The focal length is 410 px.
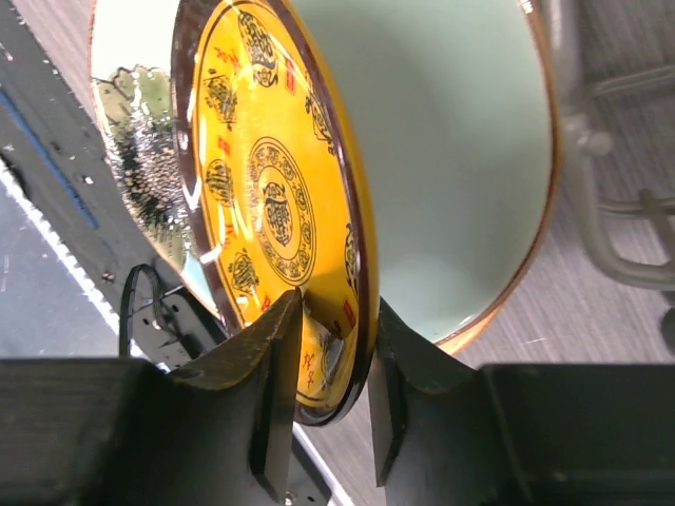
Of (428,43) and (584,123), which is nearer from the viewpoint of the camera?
(584,123)

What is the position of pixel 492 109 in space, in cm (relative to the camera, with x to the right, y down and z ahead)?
(4.7, -4.4, 12.7)

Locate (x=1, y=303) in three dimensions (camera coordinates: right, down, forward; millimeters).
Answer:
(-336, 51, 407)

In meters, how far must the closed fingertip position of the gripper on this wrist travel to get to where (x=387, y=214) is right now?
0.044

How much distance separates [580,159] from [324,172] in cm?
7.1

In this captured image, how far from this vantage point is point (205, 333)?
0.285 metres

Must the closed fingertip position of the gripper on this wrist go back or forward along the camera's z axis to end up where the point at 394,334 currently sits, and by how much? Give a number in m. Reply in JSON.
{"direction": "back", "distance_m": 0.049}

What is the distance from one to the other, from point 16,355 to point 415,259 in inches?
19.52

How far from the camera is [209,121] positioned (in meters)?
0.172

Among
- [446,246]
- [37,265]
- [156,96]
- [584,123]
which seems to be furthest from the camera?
[37,265]

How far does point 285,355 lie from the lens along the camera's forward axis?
0.355ft

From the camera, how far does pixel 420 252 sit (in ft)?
0.546

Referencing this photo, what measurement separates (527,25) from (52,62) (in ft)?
0.859

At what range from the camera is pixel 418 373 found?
76 mm

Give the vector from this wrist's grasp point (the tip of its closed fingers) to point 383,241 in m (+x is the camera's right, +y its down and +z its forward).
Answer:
(0.021, -0.022, 0.024)

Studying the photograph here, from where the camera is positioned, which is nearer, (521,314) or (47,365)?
(47,365)

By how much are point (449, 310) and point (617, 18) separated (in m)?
0.113

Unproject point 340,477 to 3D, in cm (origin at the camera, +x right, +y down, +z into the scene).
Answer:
(0.1, 16.9, 30.8)

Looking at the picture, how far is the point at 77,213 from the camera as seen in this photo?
29.3 cm

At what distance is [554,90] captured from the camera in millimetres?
115

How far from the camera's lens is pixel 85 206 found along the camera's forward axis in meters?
0.286

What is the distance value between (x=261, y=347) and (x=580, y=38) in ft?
0.466

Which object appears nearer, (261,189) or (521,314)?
(261,189)

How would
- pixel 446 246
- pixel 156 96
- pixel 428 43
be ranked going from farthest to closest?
pixel 156 96 > pixel 446 246 > pixel 428 43

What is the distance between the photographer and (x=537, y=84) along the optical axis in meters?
0.115

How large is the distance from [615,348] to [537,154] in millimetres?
107

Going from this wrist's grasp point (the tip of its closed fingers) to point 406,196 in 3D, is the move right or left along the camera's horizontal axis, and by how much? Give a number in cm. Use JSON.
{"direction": "right", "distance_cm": 2.9}
